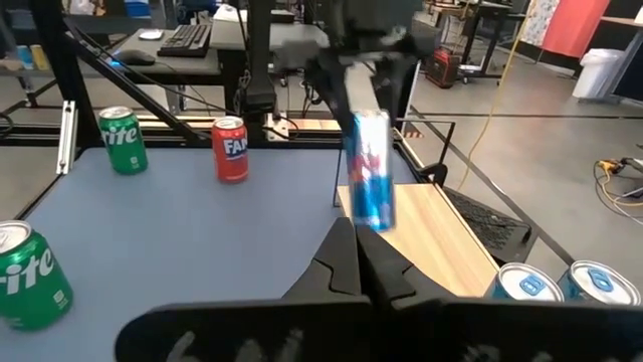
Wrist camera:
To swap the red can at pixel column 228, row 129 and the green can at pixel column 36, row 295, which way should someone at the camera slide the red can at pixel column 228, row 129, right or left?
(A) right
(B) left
(B)
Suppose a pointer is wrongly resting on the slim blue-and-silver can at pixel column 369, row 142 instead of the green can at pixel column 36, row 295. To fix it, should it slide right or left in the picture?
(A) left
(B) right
(A)
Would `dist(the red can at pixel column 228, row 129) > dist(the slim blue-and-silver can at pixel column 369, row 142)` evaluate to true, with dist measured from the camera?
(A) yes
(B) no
(A)
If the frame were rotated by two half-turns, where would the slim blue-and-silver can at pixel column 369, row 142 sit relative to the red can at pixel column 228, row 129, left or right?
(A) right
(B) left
(A)
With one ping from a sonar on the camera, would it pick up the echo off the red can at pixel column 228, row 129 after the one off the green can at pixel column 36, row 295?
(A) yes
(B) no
(A)
